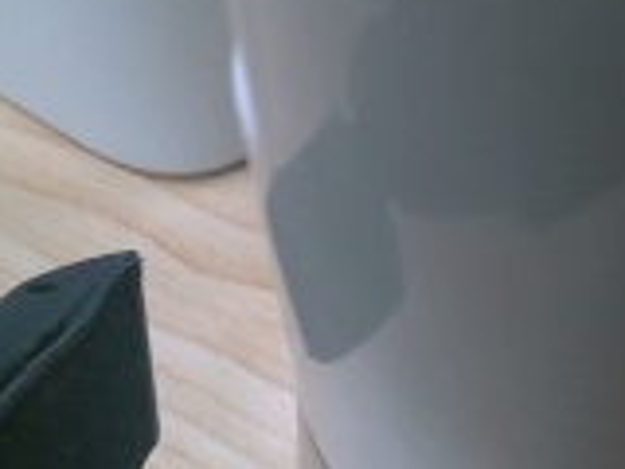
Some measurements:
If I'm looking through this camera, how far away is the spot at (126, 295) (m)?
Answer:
0.090 m
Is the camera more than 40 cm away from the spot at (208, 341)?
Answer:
No
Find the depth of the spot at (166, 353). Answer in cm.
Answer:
18.1 cm
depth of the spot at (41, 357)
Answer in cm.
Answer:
7.6 cm
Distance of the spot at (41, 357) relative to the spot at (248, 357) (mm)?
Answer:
105 mm
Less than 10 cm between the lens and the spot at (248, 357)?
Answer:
No
